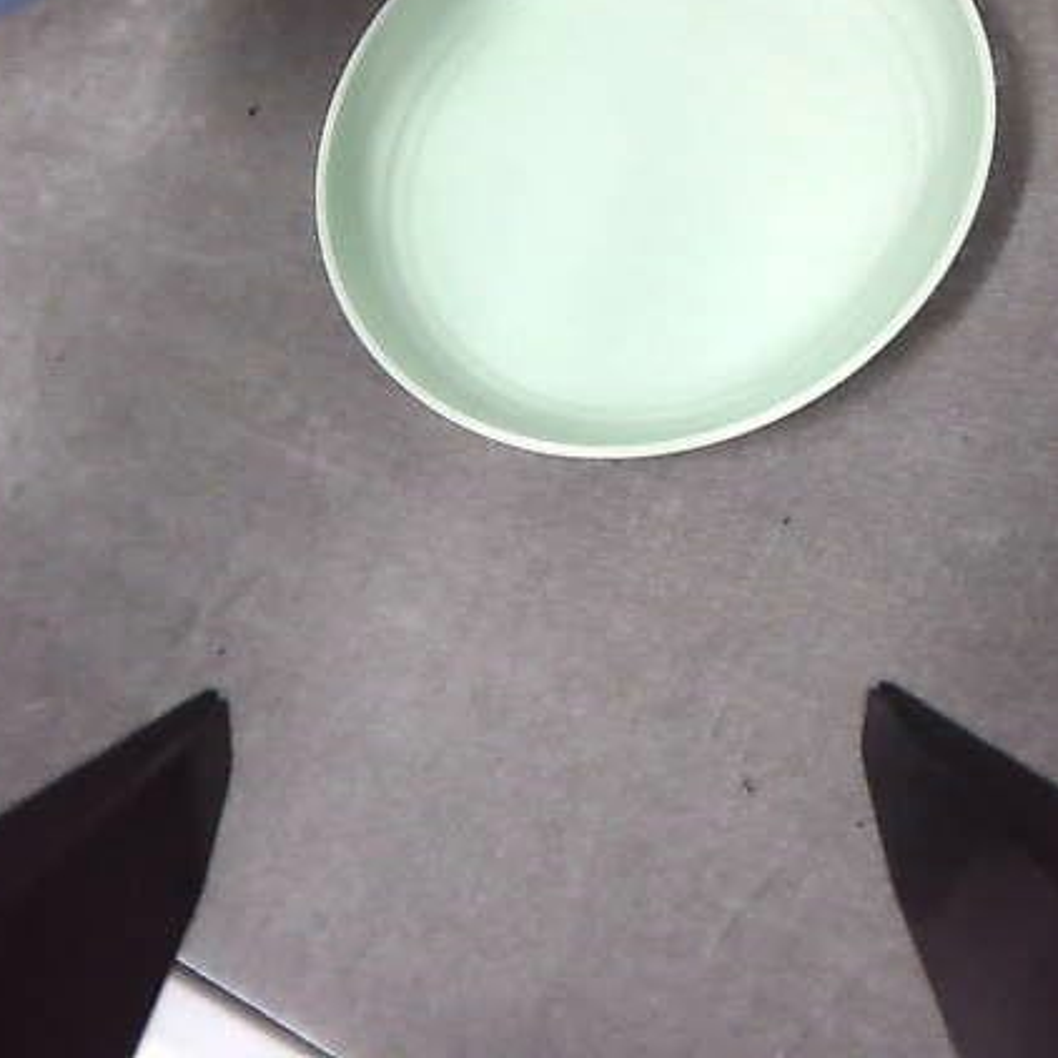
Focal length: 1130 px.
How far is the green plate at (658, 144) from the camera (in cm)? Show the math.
Physical size ≈ 20.5 cm
Edge pixels: (319, 155), (989, 155)
Size in pixels = 989 - 319 = 670 px
Distance = focal length * physical size / size in pixels = 1130 * 20.5 / 670 = 34.6 cm
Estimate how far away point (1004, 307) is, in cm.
31.7
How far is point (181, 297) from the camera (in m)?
0.392
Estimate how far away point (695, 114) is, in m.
0.360
